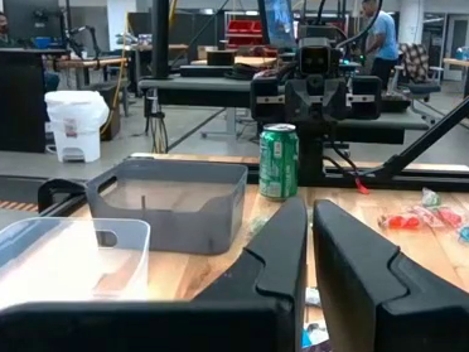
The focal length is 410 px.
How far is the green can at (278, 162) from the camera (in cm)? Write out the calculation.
Physical span: about 6.2 cm
Edge pixels: (260, 162), (298, 162)
Apparent span = 298 - 260 = 38 px
Depth = focal length * physical span / apparent span = 410 * 6.2 / 38 = 66.9 cm
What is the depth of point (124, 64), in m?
4.68
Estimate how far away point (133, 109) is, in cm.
518.0
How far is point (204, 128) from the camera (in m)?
4.66
